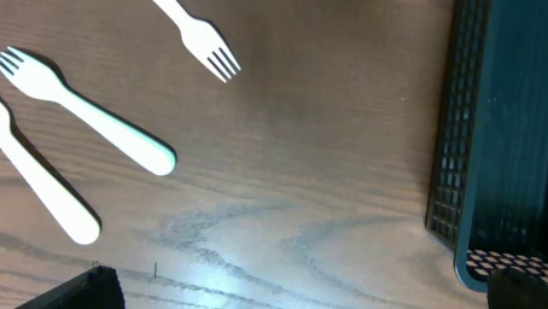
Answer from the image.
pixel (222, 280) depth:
0.322 metres.
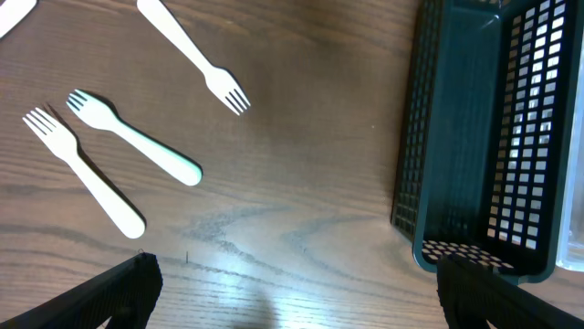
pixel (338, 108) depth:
0.328 metres.
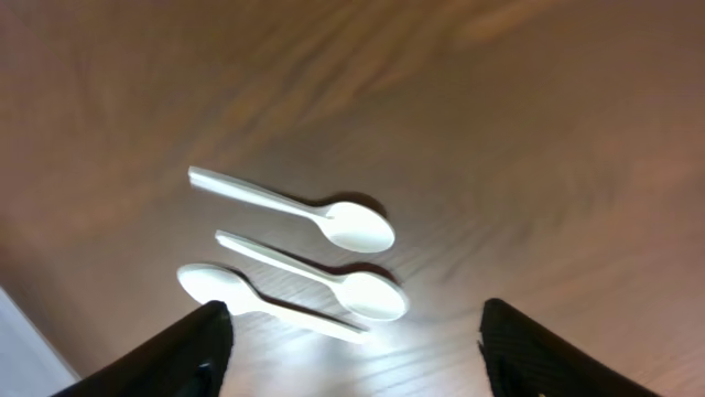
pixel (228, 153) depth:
0.275 metres.
